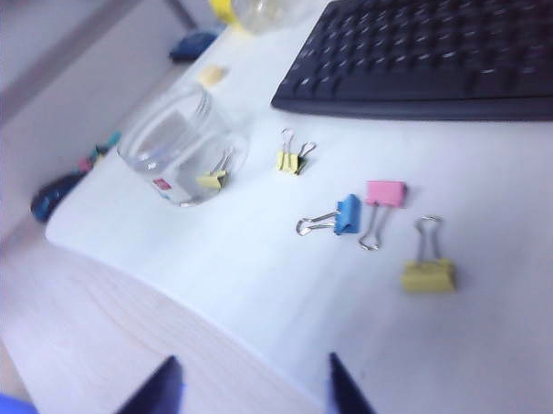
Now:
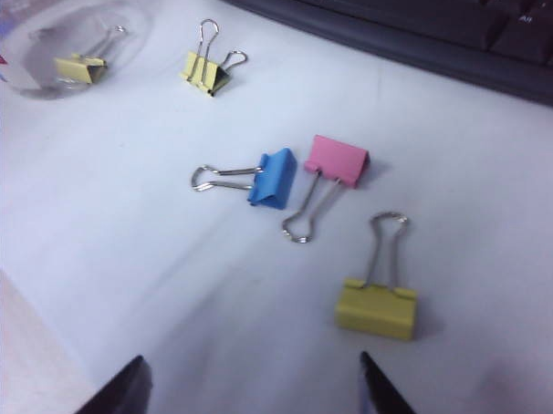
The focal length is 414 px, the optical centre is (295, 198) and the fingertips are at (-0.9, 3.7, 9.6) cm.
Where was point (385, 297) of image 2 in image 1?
[431, 267]
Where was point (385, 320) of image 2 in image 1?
[432, 279]
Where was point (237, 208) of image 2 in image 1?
[329, 239]
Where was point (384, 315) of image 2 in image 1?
[431, 276]
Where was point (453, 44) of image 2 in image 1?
[444, 100]
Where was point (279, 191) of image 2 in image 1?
[353, 222]
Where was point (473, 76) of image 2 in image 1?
[464, 116]
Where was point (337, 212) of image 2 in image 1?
[393, 225]
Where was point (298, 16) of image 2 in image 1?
[343, 110]
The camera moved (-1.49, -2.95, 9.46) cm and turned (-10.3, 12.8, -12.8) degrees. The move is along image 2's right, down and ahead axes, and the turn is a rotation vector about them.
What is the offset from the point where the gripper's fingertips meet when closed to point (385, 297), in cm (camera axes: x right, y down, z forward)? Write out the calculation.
Match in image 1: (431, 267)
Lens distortion: small
With the camera's turn undone = (431, 267) rotated by (10.3, -12.8, 12.8) degrees = (324, 208)
Shift in y = 208 - 297 = -89 px
Pixels from centre = 208 - 198 = 10 px
Depth = (focal length * move down - pixels from centre * move ahead) / shift = (414 * (-2.95) - 10 * 9.46) / (-89) = (-1221.3 - 94.6) / (-89) = -1315.9 / (-89) = 14.8 cm
Right of the camera = (x - centre x) * depth / focal length = (385 - 295) * 14.8 / 414 = 3.2 cm
Down from the camera = (y - centre y) * depth / focal length = (297 - 198) * 14.8 / 414 = 3.5 cm
From the fingertips = (right, down, depth) - fingertips = (3.2, 3.5, 14.8) - (-0.9, 3.7, 9.6) = (4.1, -0.2, 5.2) cm
Between the fingers? no
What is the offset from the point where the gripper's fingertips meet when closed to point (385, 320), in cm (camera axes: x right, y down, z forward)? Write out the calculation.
Match in image 1: (432, 279)
Lens distortion: small
With the camera's turn undone = (432, 279) rotated by (10.3, -12.8, 12.8) degrees = (322, 219)
Shift in y = 219 - 320 = -101 px
Pixels from centre = 219 - 198 = 21 px
Depth = (focal length * move down - pixels from centre * move ahead) / shift = (414 * (-2.95) - 21 * 9.46) / (-101) = (-1221.3 - 198.66) / (-101) = -1419.96 / (-101) = 14.1 cm
Right of the camera = (x - centre x) * depth / focal length = (385 - 295) * 14.1 / 414 = 3.1 cm
Down from the camera = (y - centre y) * depth / focal length = (320 - 198) * 14.1 / 414 = 4.2 cm
From the fingertips = (right, down, depth) - fingertips = (3.1, 4.2, 14.1) - (-0.9, 3.7, 9.6) = (4.0, 0.5, 4.5) cm
Between the fingers? no
